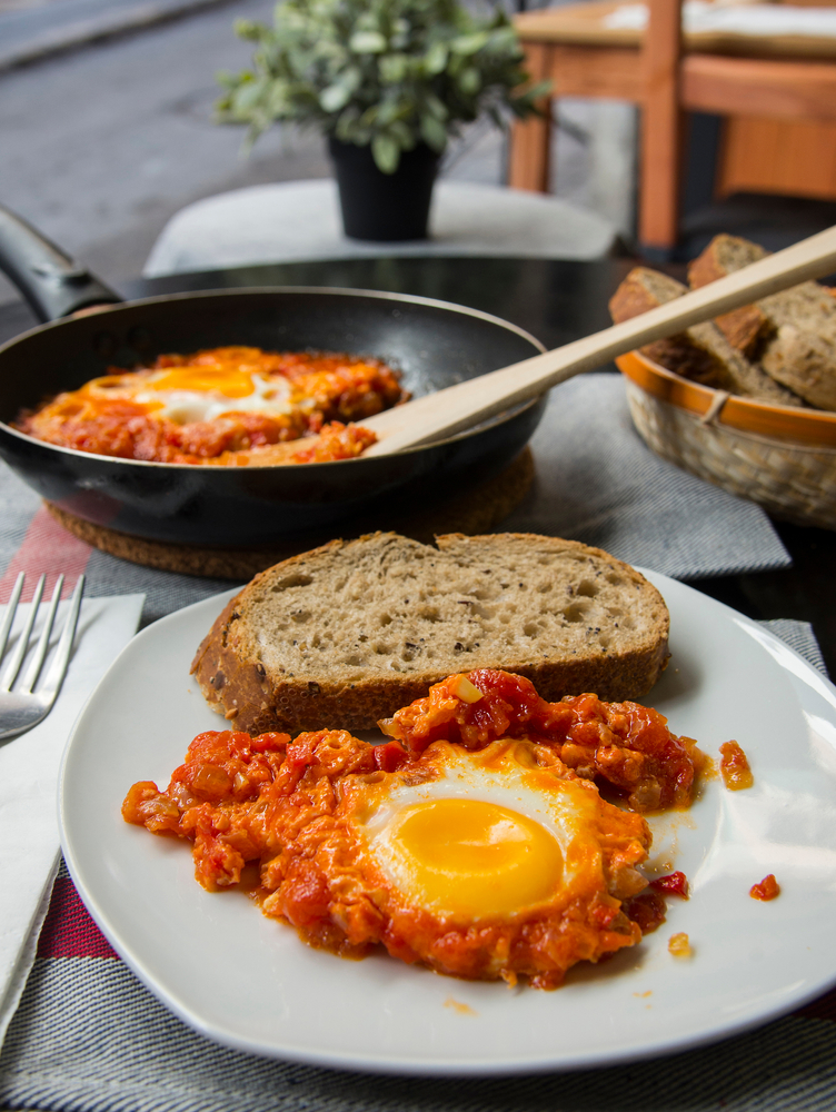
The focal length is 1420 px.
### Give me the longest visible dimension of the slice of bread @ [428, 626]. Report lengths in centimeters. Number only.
16.1

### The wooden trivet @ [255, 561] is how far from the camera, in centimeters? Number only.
55.3

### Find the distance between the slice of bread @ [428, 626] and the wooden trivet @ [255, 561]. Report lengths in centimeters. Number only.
9.3

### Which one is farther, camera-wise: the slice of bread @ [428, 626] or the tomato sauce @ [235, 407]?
tomato sauce

